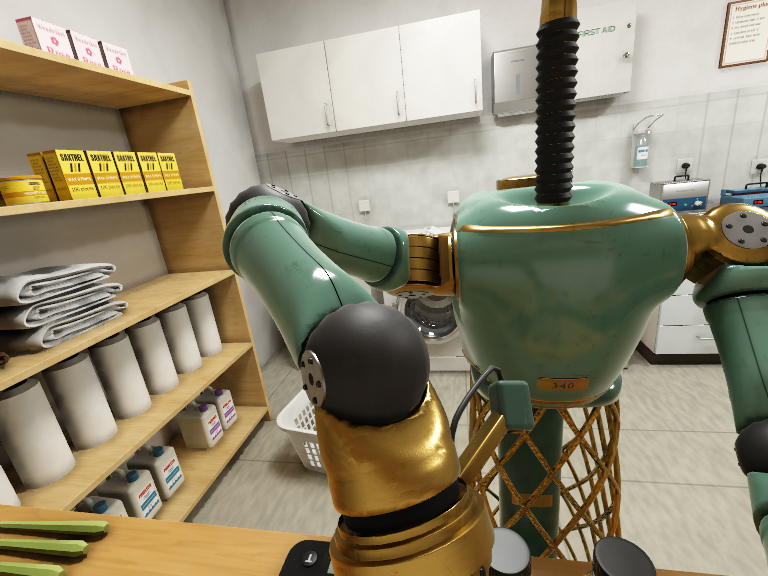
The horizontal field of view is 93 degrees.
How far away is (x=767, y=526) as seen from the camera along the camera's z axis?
29.2 centimetres

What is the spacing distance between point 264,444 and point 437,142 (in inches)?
84.53

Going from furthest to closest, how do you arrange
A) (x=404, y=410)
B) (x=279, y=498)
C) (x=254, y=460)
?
(x=254, y=460)
(x=279, y=498)
(x=404, y=410)

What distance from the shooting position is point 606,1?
2106 millimetres

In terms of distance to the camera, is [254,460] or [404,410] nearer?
[404,410]

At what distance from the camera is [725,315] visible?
1.278 ft

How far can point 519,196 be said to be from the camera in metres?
0.52

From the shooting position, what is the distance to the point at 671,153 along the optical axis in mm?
2278

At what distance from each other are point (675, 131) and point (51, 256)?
3251 millimetres

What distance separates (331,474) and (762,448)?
1.350ft

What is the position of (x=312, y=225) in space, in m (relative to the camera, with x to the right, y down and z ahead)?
(-0.068, -0.059, 0.347)

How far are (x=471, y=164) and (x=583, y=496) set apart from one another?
84.75 inches

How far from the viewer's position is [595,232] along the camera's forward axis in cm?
39.0

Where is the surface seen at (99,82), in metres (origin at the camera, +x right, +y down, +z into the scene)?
(-0.984, -0.710, 1.265)

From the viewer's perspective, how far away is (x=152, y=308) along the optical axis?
1.33 meters

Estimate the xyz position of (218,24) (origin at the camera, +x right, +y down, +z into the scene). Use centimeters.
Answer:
(-108.8, -173.3, 240.6)

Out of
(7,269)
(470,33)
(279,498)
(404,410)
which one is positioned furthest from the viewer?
(470,33)

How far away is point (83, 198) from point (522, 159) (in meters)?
2.34

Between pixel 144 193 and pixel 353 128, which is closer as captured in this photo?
pixel 144 193

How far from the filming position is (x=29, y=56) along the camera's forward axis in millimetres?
988

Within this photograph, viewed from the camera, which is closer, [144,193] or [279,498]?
[144,193]

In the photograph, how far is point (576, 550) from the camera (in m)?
1.23

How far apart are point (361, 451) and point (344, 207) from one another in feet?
8.96
